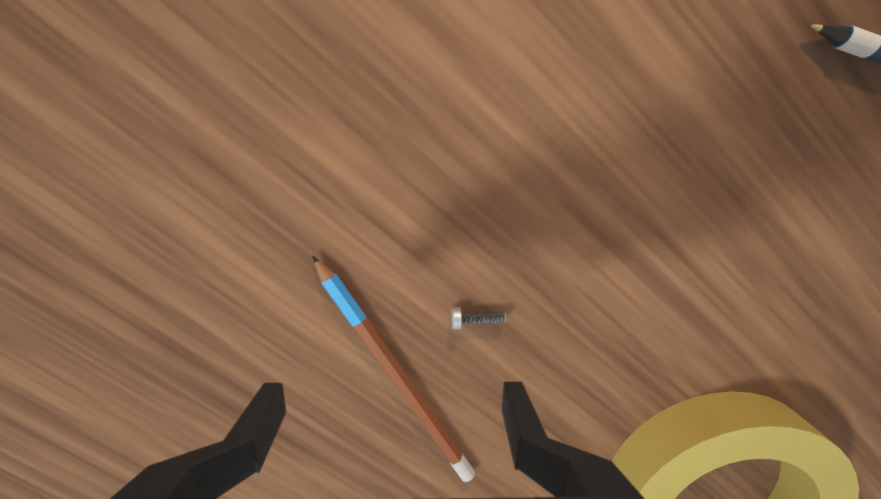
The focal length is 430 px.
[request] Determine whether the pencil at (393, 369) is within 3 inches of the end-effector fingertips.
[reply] yes
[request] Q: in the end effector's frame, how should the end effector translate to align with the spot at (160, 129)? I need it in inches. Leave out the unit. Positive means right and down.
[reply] -3.5, -2.8
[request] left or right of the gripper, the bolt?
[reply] right
